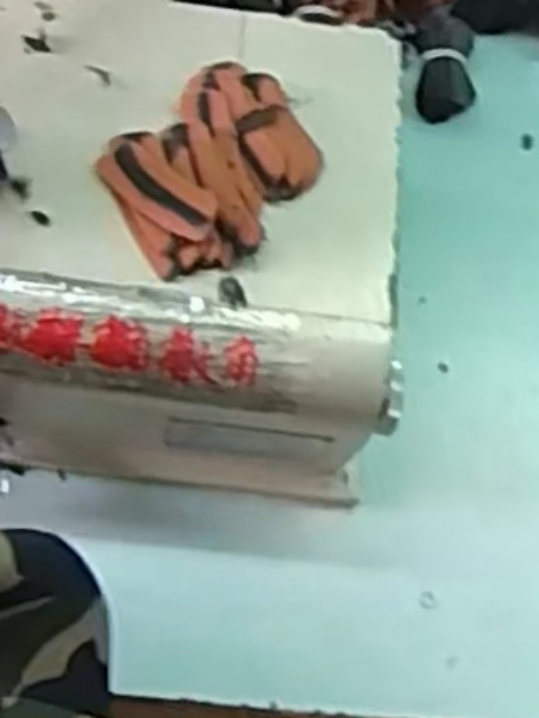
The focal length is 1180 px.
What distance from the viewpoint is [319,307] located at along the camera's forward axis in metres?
0.59

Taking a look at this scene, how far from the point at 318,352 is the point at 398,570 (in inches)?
7.19

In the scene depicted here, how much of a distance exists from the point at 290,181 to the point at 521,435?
24.6 cm

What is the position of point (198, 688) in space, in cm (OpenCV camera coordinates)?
(-4.0, 17.7, 66.4)

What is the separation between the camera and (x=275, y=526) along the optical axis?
0.70m

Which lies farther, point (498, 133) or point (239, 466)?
point (498, 133)

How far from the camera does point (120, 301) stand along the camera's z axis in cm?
57.4

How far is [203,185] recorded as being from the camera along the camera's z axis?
58.1cm

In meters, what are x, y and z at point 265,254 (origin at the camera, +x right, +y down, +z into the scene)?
(-0.002, -0.053, 0.595)

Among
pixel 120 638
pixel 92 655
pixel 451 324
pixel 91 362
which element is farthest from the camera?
pixel 451 324

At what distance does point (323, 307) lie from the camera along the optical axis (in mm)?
594

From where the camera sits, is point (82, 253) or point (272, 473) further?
point (272, 473)

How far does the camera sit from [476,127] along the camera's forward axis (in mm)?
805

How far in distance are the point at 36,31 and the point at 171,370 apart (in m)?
0.20

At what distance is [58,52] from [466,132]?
0.31 metres

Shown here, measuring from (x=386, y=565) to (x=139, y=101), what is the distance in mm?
304

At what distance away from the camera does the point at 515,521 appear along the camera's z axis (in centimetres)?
73.1

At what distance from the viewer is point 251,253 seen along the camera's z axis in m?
0.59

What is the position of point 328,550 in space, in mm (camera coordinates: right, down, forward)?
(33, 109, 707)

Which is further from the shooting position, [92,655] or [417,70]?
[417,70]

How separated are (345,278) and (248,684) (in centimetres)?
23.3

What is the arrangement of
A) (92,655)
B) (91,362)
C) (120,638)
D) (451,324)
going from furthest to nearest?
(451,324)
(120,638)
(91,362)
(92,655)

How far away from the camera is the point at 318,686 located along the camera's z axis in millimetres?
677
